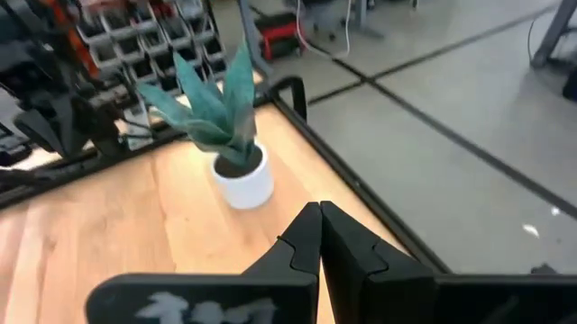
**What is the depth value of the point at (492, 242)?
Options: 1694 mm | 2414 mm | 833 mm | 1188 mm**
1188 mm

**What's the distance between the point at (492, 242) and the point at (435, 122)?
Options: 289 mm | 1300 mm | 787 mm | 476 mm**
787 mm

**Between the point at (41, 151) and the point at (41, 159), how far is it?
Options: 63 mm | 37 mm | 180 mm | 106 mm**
37 mm

